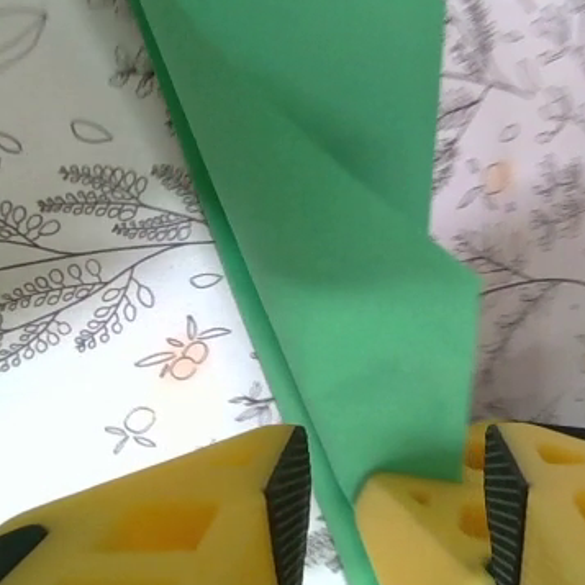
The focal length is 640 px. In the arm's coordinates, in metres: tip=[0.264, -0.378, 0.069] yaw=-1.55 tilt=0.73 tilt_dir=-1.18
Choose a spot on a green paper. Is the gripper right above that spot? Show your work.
Green paper: pixel (299, 72)
Spot straight below the gripper: (225, 337)
Gap right in the image ≈ 0.018 m
Gap up in the image ≈ 0.056 m
Image right, in the arm's axes = (cos(yaw), sin(yaw)) = (cos(-1.55), sin(-1.55)) = (0.021, -1.000)
Image up, in the arm's axes = (-sin(yaw), cos(yaw)) = (1.000, 0.021)
Move = gap right × image right + gap up × image up = 0.018 × (0.021, -1.000) + 0.056 × (1.000, 0.021) = (0.056, -0.017) m
New position = tip + move = (0.264, -0.378) + (0.056, -0.017) = (0.320, -0.395) m
Length of the move = √(0.056² + (-0.017)²) = 0.059 m
Lined up (within 0.02 m)? 0.059 ≥ 0.02, so no
